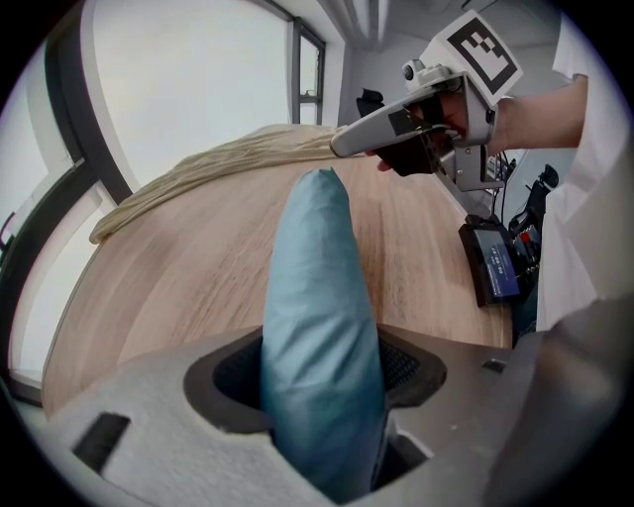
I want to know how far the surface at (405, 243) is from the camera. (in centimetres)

17.0 centimetres from the camera.

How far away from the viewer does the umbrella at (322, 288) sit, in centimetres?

Somewhere near 9.0 centimetres.

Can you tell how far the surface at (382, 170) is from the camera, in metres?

Close to 0.161 metres.

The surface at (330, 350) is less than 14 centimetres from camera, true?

yep

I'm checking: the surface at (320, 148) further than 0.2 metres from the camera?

yep

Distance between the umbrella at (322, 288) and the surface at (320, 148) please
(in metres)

The distance is about 0.404 metres.

